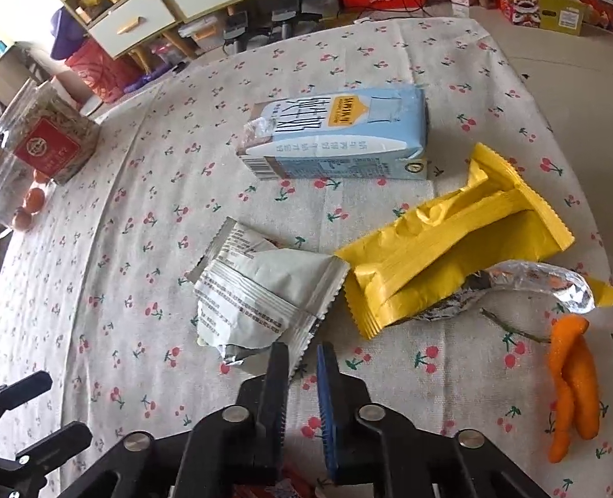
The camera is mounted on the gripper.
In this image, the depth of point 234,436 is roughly 65 millimeters.
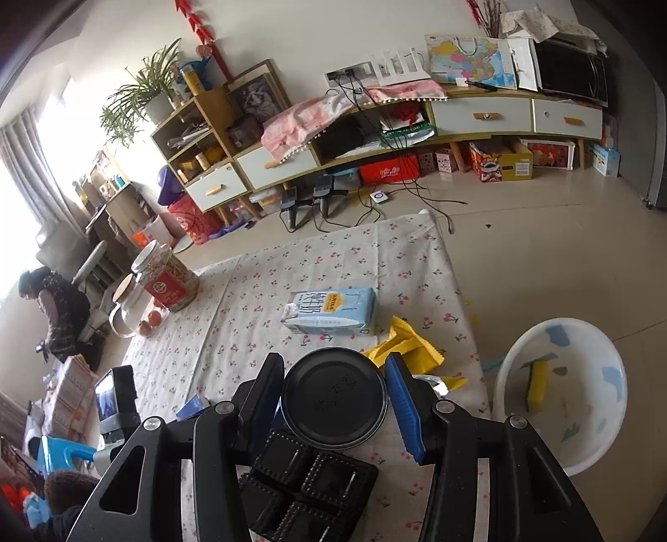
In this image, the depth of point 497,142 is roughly 877 millimeters.
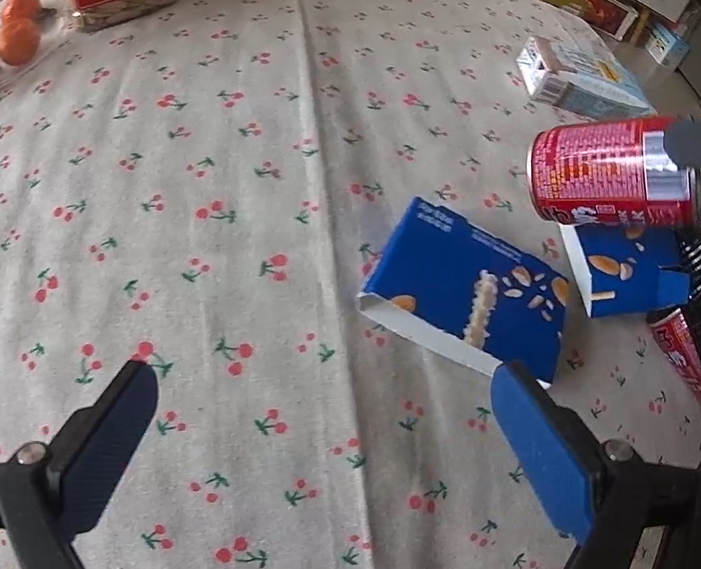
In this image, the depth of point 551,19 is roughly 355 millimeters.
